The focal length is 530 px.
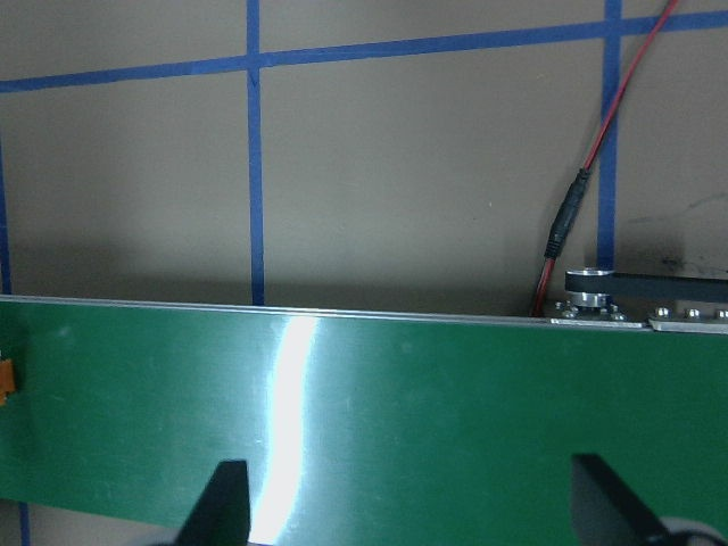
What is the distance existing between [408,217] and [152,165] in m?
0.21

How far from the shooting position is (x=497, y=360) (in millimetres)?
297

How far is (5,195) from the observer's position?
450mm

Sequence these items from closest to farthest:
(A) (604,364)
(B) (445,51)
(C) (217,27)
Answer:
(A) (604,364), (B) (445,51), (C) (217,27)

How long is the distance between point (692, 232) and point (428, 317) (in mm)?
174

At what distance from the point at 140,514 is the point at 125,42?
35.1 centimetres

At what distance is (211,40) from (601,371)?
34.8 cm

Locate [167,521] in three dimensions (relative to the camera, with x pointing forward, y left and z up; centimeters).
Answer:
(36.0, 13.8, -17.1)

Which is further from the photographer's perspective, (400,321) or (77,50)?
(77,50)

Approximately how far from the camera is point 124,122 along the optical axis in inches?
16.33

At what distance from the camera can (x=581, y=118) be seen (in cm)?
33.4

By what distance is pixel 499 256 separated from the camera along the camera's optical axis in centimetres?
35.3

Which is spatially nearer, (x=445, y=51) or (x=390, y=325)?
(x=390, y=325)

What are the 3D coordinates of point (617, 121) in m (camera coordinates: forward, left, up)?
(0.329, -0.155, 0.095)

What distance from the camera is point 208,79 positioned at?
394 mm

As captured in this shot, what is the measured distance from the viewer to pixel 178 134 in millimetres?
404

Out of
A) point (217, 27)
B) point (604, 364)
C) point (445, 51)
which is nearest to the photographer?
point (604, 364)

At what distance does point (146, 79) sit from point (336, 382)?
27.8 cm

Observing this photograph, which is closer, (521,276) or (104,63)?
(521,276)

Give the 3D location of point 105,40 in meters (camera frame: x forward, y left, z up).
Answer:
(0.413, 0.207, 0.183)

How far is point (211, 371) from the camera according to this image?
1.127 ft

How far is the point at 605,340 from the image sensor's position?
11.04 inches

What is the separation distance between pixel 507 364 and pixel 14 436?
0.35m
